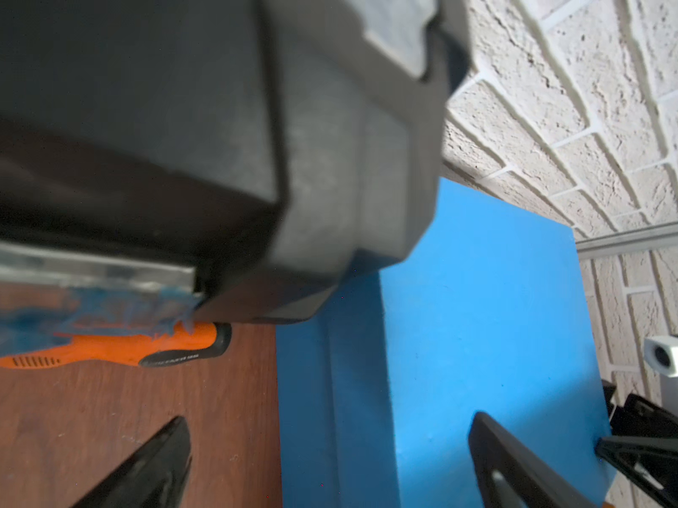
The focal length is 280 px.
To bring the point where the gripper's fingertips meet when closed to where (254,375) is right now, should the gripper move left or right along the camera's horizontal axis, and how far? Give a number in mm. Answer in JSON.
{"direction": "left", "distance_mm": 60}

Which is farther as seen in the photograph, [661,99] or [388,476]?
[661,99]

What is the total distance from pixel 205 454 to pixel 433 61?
0.22 meters

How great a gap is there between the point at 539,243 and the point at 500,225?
75 mm

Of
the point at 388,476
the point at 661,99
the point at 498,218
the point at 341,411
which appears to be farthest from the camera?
the point at 661,99

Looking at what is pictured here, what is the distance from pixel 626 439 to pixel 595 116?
12.14 inches

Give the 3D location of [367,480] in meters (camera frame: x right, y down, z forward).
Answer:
(0.013, 0.099, 0.131)

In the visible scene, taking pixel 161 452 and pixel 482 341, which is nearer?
pixel 161 452

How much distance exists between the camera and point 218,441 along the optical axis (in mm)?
182

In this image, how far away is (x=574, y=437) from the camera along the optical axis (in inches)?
9.75

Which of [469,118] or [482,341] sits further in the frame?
[469,118]

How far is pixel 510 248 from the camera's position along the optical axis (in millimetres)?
216

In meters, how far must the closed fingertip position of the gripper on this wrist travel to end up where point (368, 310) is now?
0.05

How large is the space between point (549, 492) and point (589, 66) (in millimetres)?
339

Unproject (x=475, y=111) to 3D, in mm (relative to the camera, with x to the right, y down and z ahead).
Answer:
(147, -144, 310)

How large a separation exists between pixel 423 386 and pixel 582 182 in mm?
470

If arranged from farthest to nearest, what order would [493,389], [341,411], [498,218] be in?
[498,218], [493,389], [341,411]

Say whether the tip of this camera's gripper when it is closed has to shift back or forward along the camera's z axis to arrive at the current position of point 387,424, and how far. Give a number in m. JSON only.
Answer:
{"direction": "forward", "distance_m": 0.030}

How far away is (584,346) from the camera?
292 mm

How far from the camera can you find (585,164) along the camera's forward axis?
395mm

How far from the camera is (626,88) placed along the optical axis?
283 mm

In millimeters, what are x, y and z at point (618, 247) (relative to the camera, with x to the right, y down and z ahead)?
(595, -14, 616)

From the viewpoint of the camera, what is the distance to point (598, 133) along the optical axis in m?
0.34

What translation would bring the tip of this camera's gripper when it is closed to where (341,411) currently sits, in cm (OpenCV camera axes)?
(0.3, 2.5, 5.1)

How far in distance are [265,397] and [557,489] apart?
18.2 cm

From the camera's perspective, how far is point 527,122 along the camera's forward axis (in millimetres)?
324

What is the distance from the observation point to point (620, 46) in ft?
0.80
